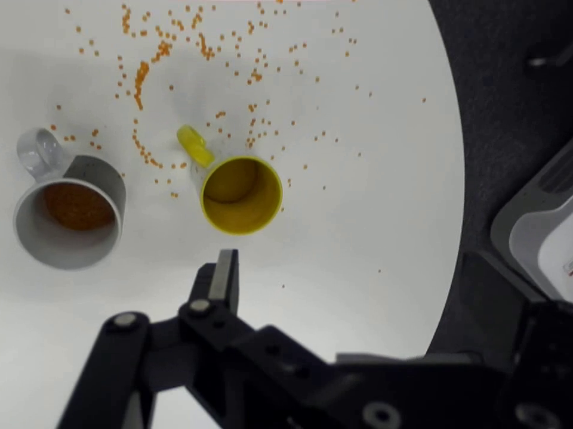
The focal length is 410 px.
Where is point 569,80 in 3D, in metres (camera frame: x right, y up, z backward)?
(0.944, 0.448, -1.412)

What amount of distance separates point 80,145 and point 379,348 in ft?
1.71

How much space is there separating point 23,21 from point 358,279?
0.50 meters

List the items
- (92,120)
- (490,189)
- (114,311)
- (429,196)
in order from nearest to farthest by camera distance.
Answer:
(92,120), (114,311), (429,196), (490,189)

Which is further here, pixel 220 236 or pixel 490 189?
pixel 490 189

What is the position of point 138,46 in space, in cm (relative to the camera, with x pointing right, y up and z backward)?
(-15.1, 17.1, -40.7)

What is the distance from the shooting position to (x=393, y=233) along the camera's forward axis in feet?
1.93

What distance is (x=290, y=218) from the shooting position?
529mm

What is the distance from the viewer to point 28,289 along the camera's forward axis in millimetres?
460

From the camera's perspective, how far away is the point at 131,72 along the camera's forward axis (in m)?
0.41

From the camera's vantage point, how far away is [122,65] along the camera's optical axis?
40.9 centimetres

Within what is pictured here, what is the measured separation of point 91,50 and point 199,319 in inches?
15.16

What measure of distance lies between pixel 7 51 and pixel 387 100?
0.41m

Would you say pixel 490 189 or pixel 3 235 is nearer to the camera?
pixel 3 235

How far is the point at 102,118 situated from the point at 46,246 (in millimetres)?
143

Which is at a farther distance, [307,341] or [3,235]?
[307,341]

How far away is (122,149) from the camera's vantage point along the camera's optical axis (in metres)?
0.44

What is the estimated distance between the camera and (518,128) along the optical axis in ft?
4.66

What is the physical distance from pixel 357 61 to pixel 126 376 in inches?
18.38

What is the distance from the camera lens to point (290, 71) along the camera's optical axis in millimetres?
464

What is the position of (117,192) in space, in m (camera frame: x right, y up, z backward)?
(-0.169, 0.022, -0.399)

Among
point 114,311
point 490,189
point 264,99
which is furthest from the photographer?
point 490,189

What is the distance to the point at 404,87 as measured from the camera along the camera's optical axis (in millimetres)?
513
